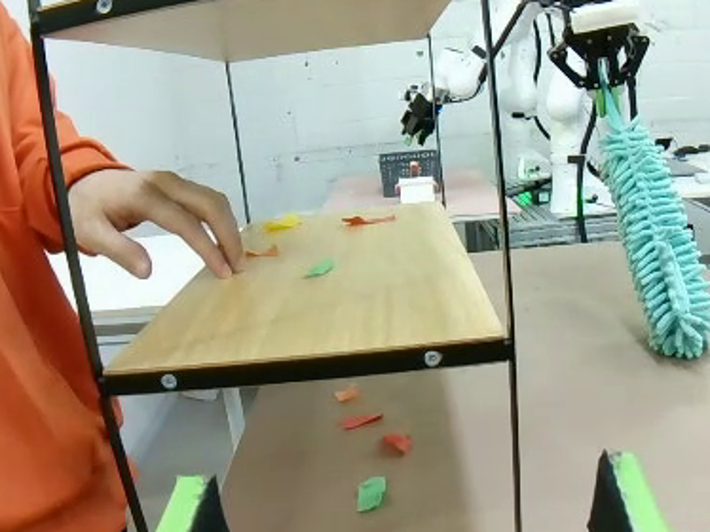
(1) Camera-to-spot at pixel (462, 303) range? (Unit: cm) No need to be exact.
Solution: 37
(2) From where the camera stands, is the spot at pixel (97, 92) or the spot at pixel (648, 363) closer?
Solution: spot at pixel (648, 363)
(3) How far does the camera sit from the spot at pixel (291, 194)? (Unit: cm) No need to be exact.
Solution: 360
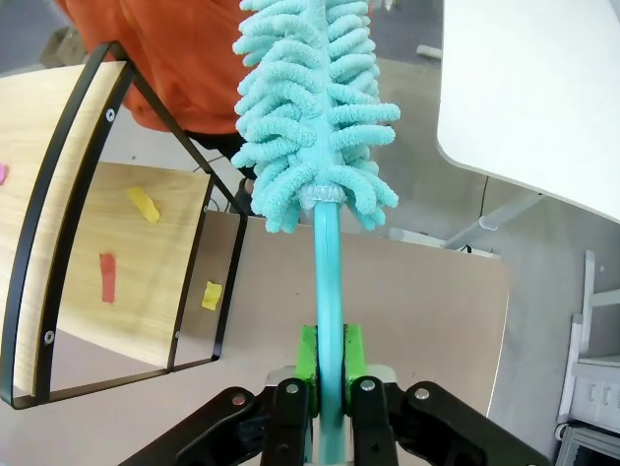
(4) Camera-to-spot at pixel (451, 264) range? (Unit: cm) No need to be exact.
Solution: 48
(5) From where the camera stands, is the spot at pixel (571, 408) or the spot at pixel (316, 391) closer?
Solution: spot at pixel (316, 391)
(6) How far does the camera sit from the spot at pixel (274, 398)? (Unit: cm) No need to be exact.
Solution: 10
